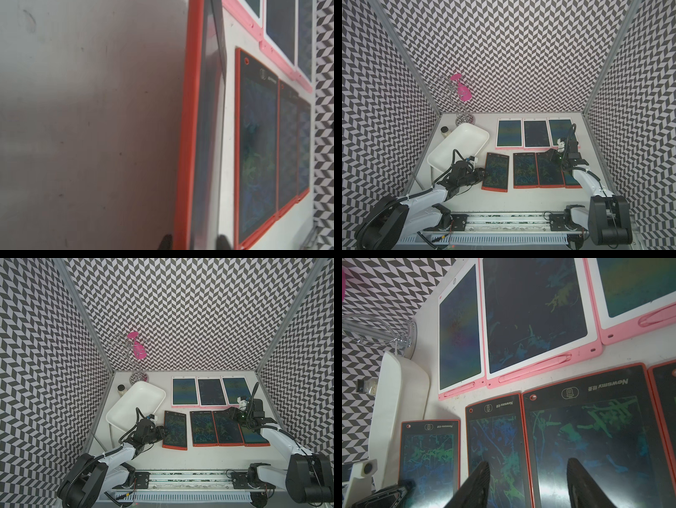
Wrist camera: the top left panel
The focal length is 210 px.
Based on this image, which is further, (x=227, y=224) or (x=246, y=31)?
(x=246, y=31)

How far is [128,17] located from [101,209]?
117mm

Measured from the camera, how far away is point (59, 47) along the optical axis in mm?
108

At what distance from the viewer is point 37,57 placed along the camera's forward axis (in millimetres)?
101

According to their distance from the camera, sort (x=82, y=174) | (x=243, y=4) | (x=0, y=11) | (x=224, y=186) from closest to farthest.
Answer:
(x=0, y=11)
(x=82, y=174)
(x=224, y=186)
(x=243, y=4)

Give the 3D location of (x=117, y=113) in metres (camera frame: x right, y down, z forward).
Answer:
(-0.031, -0.007, 0.132)

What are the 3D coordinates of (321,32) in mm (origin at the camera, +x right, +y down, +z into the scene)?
(525, -293, 687)

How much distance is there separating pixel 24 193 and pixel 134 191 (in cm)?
6.4

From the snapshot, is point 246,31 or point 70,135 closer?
point 70,135

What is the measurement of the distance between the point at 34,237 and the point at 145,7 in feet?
0.483

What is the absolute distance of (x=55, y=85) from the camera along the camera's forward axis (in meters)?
0.107

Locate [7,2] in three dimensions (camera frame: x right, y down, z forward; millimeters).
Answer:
(-69, -50, 93)

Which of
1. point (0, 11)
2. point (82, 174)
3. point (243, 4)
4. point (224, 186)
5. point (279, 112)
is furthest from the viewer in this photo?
point (279, 112)

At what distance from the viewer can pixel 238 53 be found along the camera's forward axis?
26.3 cm

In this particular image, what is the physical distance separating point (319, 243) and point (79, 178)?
0.878 metres

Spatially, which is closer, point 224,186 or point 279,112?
point 224,186

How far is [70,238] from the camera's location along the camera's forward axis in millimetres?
111

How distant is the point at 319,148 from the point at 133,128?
2.548ft

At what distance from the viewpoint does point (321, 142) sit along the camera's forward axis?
27.12 inches

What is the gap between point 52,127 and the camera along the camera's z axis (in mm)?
105

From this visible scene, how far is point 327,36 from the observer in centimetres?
67.8

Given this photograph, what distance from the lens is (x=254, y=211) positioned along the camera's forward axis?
29.4 centimetres
